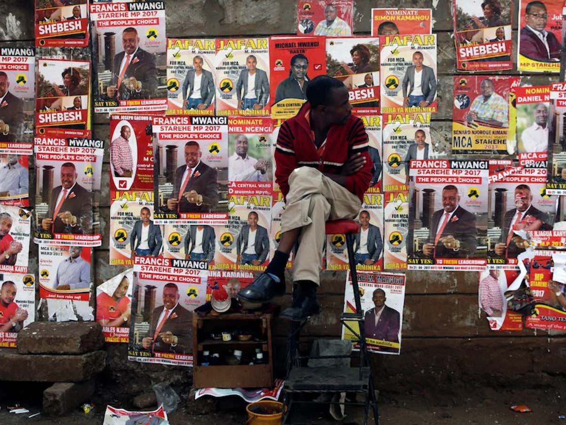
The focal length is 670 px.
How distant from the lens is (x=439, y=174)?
4.45 m

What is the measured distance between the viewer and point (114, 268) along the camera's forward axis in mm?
4826

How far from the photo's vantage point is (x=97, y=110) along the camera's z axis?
4756 mm

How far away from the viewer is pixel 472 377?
14.8 ft

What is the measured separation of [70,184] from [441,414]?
299 centimetres

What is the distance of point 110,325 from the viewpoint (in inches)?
190

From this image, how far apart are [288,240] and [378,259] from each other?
0.96 m

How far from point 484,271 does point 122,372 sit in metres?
2.63

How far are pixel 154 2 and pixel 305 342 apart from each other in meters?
2.54

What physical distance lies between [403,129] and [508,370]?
1774 millimetres

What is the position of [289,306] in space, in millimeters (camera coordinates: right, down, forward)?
(46, 622, 4470)

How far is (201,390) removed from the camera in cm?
441

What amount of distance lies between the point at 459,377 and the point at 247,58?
8.54ft

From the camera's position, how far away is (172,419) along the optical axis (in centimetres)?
444

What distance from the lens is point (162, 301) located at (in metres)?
4.79

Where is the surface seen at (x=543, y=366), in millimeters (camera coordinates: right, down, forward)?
(1755, 1034, 4472)

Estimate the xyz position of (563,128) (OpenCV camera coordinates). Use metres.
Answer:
(1.84, -0.55, 4.34)

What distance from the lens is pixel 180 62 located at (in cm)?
465
